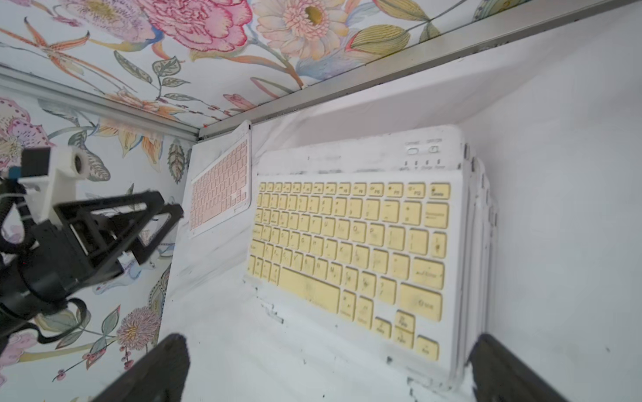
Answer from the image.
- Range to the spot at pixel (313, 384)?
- 12 in or so.
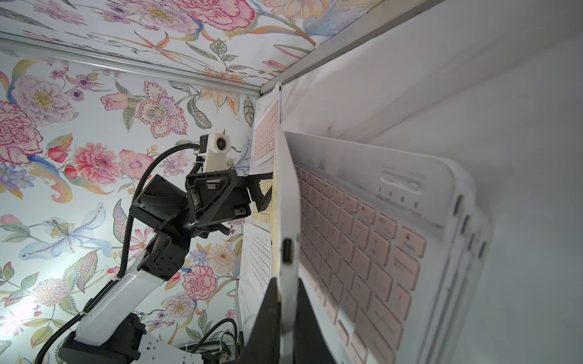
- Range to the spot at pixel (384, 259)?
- 5 in or so.
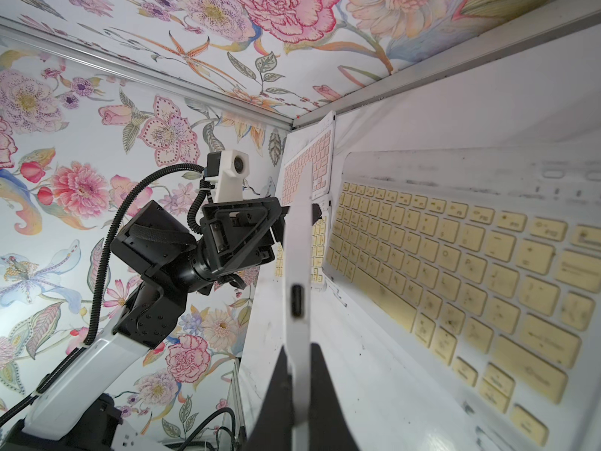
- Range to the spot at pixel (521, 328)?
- 5 in or so.
